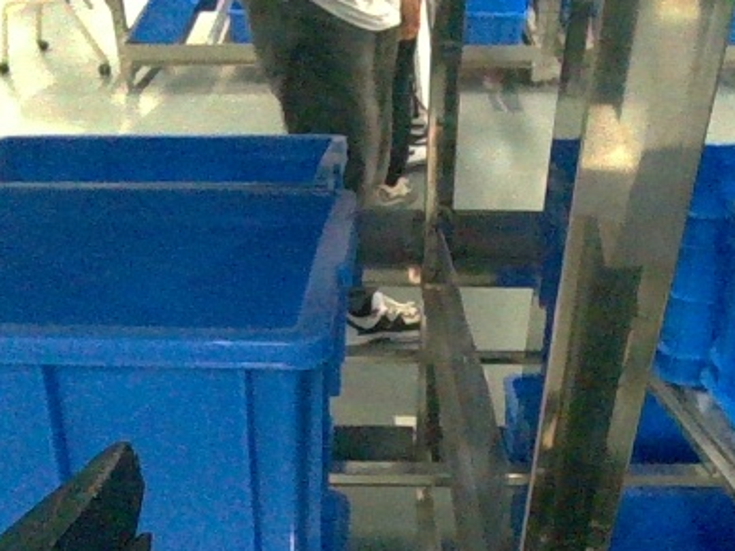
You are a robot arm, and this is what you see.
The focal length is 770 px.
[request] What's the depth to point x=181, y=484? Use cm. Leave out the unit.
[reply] 40.2
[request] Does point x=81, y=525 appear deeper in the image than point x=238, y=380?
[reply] no
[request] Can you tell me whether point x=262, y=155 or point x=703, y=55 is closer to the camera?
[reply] point x=703, y=55
